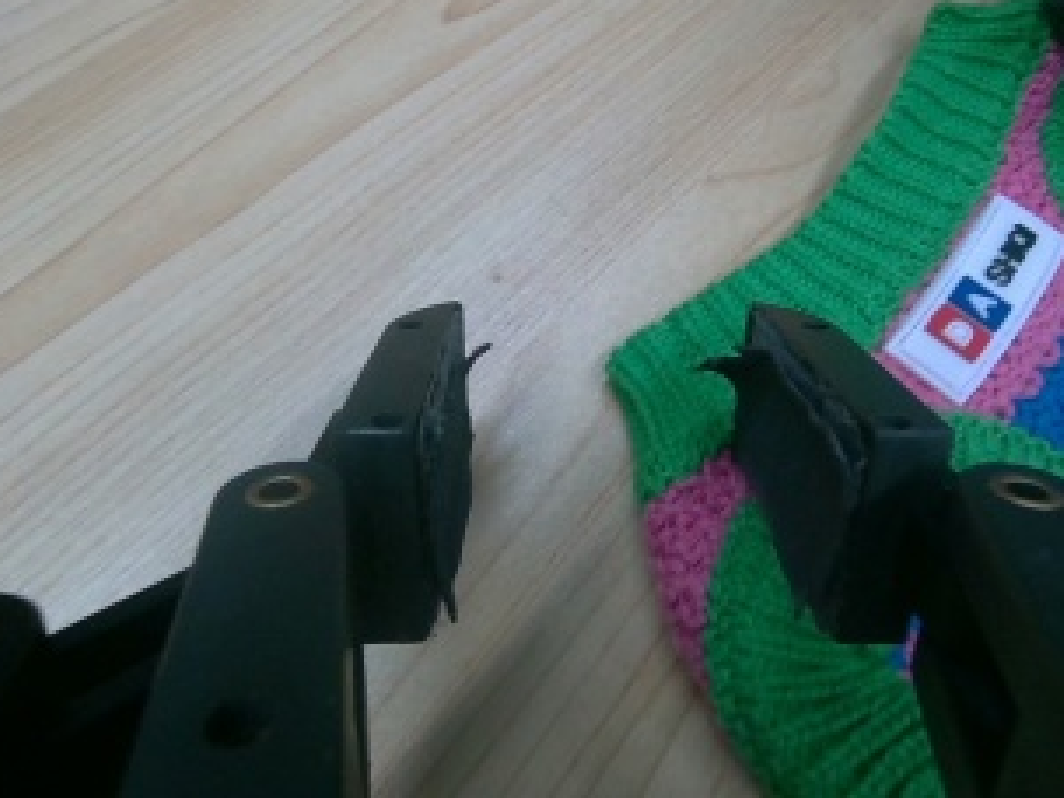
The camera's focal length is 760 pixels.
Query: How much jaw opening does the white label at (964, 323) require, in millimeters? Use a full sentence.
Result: A grasp on the white label at (964, 323) requires a jaw opening of about 15 millimeters.
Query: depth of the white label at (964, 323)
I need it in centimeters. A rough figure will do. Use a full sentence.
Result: From where the picture was taken, the white label at (964, 323) is about 12 centimeters away.
